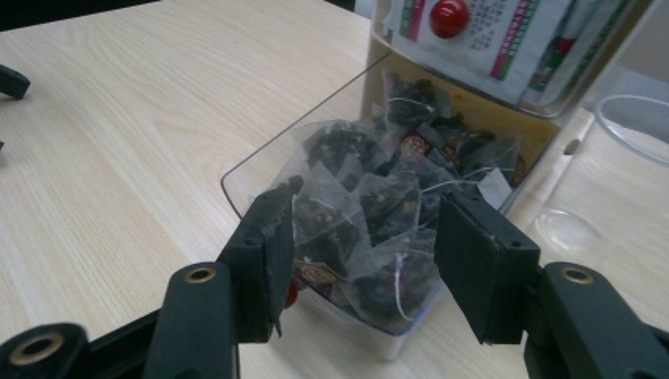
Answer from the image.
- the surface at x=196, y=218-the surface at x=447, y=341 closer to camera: surface at x=447, y=341
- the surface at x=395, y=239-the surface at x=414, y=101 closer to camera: surface at x=395, y=239
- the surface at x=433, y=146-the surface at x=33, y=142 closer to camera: surface at x=433, y=146
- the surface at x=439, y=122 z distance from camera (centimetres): 23
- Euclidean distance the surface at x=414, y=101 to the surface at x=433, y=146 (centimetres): 3
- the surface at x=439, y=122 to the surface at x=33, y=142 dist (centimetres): 32
